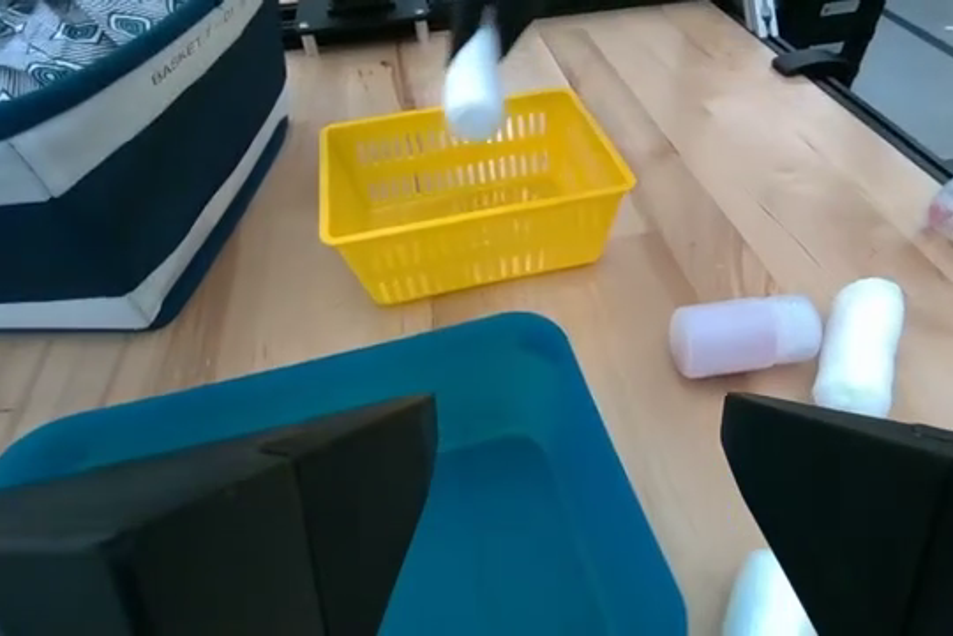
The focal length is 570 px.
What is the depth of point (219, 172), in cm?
33.5
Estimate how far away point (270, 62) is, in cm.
39.1
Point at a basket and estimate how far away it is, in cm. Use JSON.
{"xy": [468, 196], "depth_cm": 36.8}
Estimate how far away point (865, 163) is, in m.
0.387
